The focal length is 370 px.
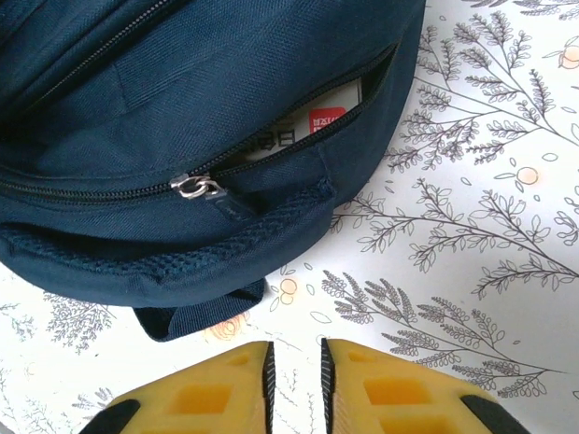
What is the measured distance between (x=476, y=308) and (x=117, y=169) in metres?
0.163

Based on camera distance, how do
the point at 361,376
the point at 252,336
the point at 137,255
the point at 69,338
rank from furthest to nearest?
the point at 69,338 → the point at 252,336 → the point at 137,255 → the point at 361,376

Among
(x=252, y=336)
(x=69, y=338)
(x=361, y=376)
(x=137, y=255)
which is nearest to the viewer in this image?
(x=361, y=376)

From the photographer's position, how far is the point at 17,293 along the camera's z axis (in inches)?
9.52

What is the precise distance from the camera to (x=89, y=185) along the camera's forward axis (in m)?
0.128

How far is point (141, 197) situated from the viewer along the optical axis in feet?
0.427

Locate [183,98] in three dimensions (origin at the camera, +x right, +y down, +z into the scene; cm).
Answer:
(-3.3, -3.7, 11.4)

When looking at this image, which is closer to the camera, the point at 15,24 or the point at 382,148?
the point at 15,24

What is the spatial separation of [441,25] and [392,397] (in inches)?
8.15

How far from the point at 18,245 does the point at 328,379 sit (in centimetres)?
13.0

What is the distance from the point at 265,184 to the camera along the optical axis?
14.4 cm

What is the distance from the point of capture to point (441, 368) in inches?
6.49

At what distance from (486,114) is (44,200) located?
0.205 m

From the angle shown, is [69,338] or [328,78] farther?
[69,338]

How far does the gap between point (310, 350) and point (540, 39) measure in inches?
7.88

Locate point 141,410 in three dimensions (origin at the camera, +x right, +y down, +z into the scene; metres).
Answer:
(-0.025, 0.032, 0.060)

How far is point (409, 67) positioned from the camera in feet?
0.564

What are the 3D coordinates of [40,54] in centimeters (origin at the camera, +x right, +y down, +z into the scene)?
(-8.4, -5.5, 12.3)

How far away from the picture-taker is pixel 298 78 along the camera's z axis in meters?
0.115

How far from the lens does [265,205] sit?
153 mm

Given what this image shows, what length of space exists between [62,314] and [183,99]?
0.186 meters

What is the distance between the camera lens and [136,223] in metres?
0.138

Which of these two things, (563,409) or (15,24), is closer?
(15,24)
